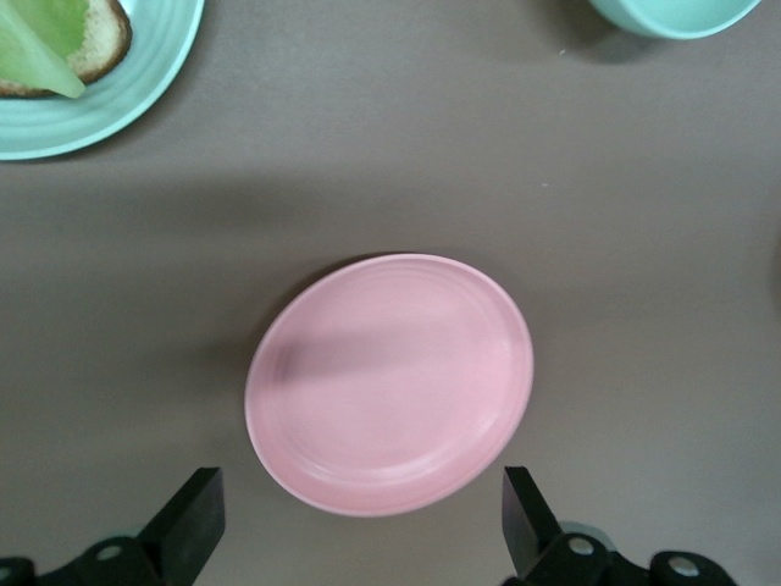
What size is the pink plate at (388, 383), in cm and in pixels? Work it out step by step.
True size ≈ 19.6 cm
Opposite edges: (256, 451), (521, 318)
Size in pixels = sqrt((521 - 256)^2 + (451 - 318)^2) = 297 px
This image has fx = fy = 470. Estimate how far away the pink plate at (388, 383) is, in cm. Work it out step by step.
Distance from the camera = focal length * true size / size in pixels = 470 * 19.6 / 297 = 31.0 cm
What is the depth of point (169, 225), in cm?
26.8
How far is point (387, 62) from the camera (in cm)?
27.1
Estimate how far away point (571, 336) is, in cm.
37.4
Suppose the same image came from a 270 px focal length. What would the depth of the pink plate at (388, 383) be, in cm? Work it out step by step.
Distance from the camera = focal length * true size / size in pixels = 270 * 19.6 / 297 = 17.8 cm
